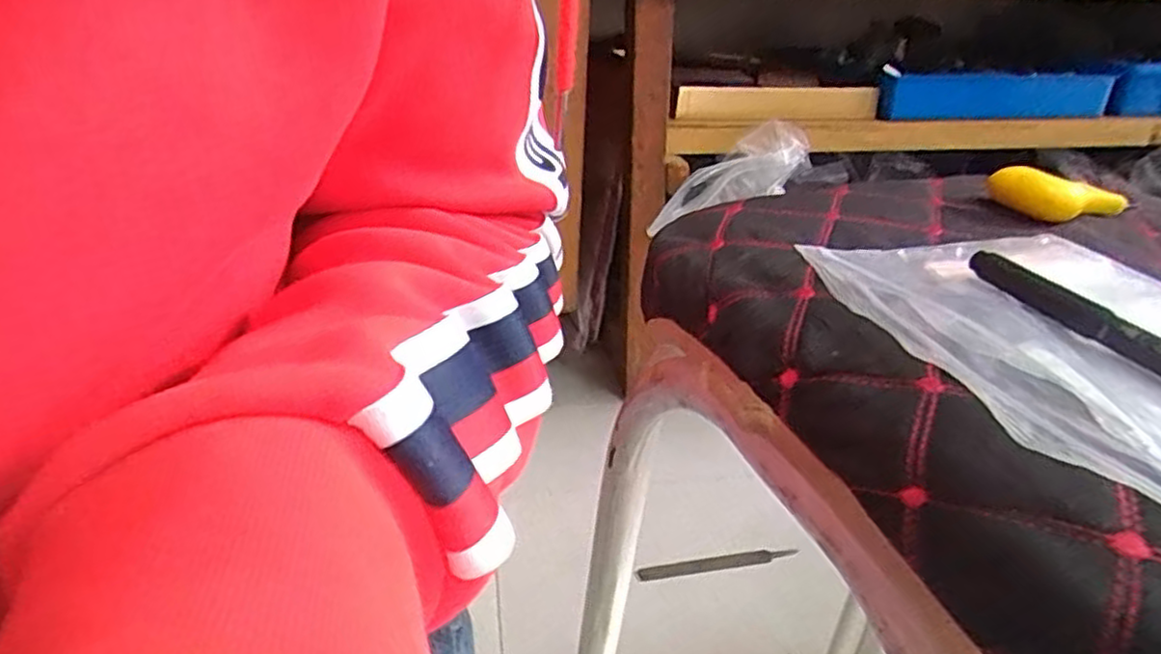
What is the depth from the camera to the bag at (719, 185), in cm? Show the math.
Edges: (650, 237), (801, 129)
Real span across the line of sight ≈ 22.9 cm
Apparent span = √((801 - 650)² + (237 - 129)²) = 186 px
Focal length ≈ 710 px
Distance = focal length × real span / apparent span = 710 × 22.9 / 186 = 87.4 cm
